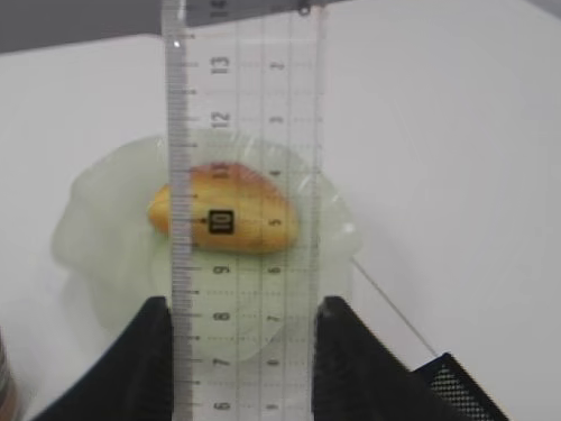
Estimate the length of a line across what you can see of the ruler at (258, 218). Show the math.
True size ~ 2.9 cm
Edge pixels: (171, 218), (319, 218)
Apparent size = 319 - 171 = 148 px
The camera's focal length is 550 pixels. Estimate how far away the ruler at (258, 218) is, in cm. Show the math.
Depth = focal length * true size / apparent size = 550 * 2.9 / 148 = 10.8 cm
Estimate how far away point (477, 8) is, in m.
0.878
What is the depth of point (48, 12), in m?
0.971
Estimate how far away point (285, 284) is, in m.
0.110
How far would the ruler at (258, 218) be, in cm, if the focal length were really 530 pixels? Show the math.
Depth = focal length * true size / apparent size = 530 * 2.9 / 148 = 10.4 cm
